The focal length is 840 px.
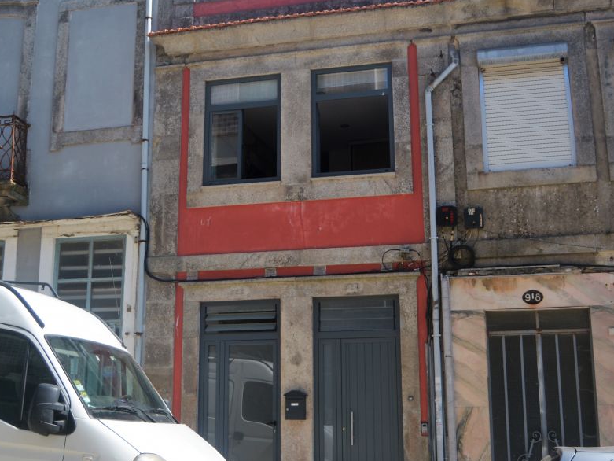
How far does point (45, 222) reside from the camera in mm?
12243

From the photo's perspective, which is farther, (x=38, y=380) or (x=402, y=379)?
(x=402, y=379)

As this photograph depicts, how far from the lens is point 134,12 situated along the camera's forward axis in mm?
13006

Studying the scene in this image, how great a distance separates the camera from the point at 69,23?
13.2 m

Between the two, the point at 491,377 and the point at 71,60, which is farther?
the point at 71,60

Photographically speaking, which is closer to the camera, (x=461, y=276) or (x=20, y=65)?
(x=461, y=276)

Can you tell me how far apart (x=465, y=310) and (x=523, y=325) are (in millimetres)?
765

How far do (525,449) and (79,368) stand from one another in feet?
19.7

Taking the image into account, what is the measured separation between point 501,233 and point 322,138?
132 inches

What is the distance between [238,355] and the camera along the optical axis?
37.8 feet

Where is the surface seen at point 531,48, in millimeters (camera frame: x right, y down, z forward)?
(3035, -2459, 11365)

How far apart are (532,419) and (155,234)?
573cm

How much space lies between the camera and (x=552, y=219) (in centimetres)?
1092

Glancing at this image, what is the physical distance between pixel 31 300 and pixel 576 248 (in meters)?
6.89

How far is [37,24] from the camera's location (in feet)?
43.8

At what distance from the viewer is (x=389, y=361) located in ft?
36.1

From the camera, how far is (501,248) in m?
11.0

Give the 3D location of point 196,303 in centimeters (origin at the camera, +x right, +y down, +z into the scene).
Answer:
(-156, 102, 1170)

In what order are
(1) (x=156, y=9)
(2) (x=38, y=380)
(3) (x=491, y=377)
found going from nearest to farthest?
(2) (x=38, y=380) < (3) (x=491, y=377) < (1) (x=156, y=9)

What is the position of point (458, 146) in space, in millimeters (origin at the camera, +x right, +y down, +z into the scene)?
(2056, -1136, 11393)

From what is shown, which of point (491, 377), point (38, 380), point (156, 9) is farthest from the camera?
point (156, 9)

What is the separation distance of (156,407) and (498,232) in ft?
17.8

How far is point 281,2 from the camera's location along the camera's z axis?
12.5 metres
